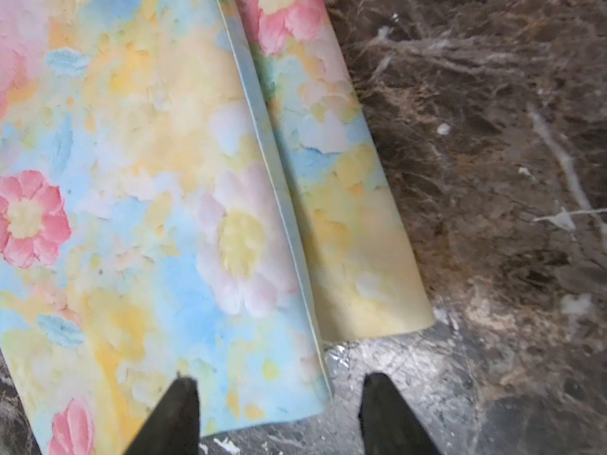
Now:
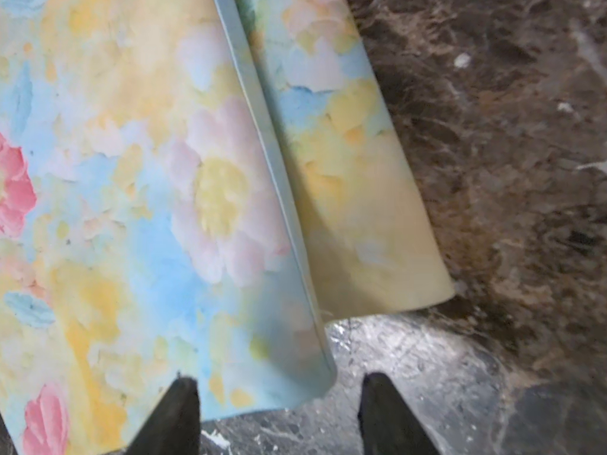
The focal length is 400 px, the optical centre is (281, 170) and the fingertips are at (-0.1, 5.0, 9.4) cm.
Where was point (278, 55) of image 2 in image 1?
[293, 121]
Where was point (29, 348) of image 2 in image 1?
[59, 365]
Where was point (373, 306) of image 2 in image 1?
[369, 330]
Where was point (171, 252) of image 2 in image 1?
[195, 286]
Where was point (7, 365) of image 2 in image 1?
[37, 380]
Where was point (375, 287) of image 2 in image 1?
[371, 314]
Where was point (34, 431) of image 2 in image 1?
[60, 441]
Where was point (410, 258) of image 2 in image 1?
[400, 291]
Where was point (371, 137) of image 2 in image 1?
[369, 191]
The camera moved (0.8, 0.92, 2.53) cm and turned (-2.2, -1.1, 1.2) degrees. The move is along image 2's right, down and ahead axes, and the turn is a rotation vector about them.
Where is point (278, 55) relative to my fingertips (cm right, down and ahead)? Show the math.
Same point in image 1: (293, 121)
Lens distortion: small
Without the rotation = (293, 121) rotated by (2.2, 1.1, -1.2) degrees = (300, 105)
Shift in y = 105 - 55 = 50 px
Pixels from centre = 105 - 170 = -65 px
Depth = (focal length · move down - pixels from centre · move ahead) / shift = (400 · 0.92 - (-65) · 2.53) / 50 = (368 - (-164.45)) / 50 = 532.45 / 50 = 10.6 cm
Right of the camera ≈ -0.1 cm
Down from the camera ≈ -2.8 cm
Offset = (right, down, depth) - fingertips = (-0.1, -2.8, 10.6) - (-0.1, 5.0, 9.4) = (0.0, -7.8, 1.2) cm
Between the fingers? no
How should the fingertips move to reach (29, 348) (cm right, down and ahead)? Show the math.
Same point in image 1: (59, 365)
Lens distortion: small
Without the rotation = (59, 365) rotated by (2.2, 1.1, -1.2) degrees = (77, 349)
Shift in x = 77 - 29 = 48 px
Pixels from centre = 77 - 281 = -204 px
Depth = (focal length · move right - pixels from centre · move ahead) / shift = (400 · 0.8 - (-204) · 2.53) / 48 = (320 - (-516.12)) / 48 = 836.12 / 48 = 17.4 cm
Right of the camera ≈ -11.0 cm
Down from the camera ≈ 7.3 cm
Offset = (right, down, depth) - fingertips = (-11.0, 7.3, 17.4) - (-0.1, 5.0, 9.4) = (-10.9, 2.3, 8.0) cm
Between the fingers? no
